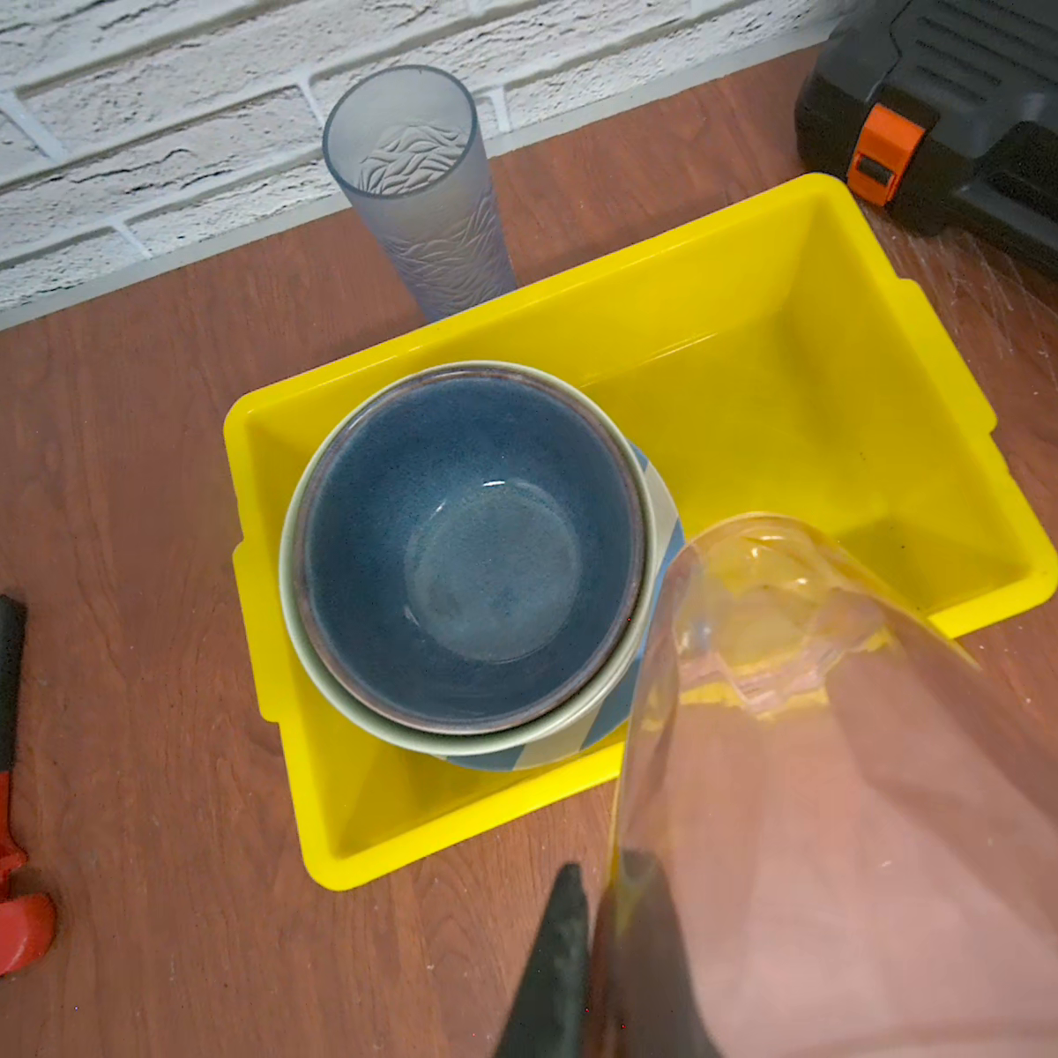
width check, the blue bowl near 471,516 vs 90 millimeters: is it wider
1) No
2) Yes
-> 2) Yes
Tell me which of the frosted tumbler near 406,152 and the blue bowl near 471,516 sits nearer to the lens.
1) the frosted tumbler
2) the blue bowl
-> 2) the blue bowl
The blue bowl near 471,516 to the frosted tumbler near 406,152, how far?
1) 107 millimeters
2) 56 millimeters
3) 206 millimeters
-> 3) 206 millimeters
